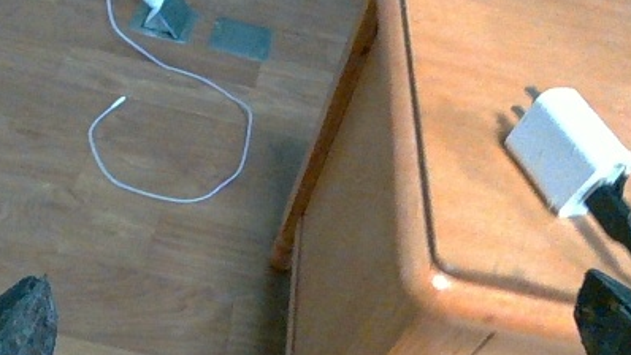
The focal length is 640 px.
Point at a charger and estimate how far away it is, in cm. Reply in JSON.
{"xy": [563, 145], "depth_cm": 27.7}
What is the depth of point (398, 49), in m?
0.37
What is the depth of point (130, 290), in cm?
81.3
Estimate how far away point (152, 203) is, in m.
0.92
